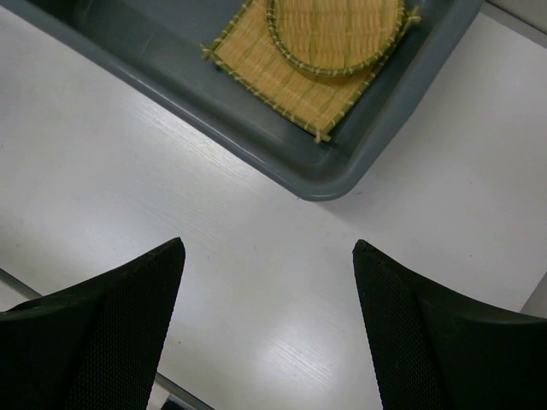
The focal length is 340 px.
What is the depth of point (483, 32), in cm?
46.9
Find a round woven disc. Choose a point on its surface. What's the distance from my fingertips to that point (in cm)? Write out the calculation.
Where the fingertips would meet: pixel (267, 246), depth ≈ 14.9 cm
Round woven disc: pixel (331, 38), depth ≈ 44.5 cm
Ahead = object depth - fingertip depth = 44.5 - 14.9 = 29.6 cm
Right of the fingertips ≈ 7.3 cm
Down from the fingertips ≈ -23.9 cm
Straight-line distance = √(ahead² + right² + down²) = √(29.6² + 7.3² + (-23.9)²) = 38.7 cm
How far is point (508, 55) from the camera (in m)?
0.468
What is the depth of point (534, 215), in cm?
46.7
